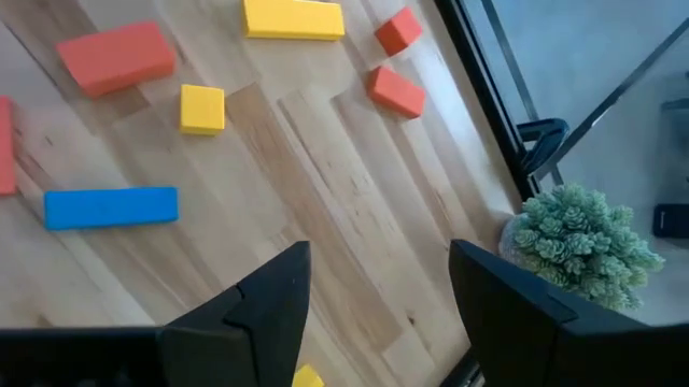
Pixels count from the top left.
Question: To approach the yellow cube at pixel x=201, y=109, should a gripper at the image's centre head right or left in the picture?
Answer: left

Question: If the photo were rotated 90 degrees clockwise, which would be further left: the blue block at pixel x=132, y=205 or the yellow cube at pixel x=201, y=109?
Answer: the blue block

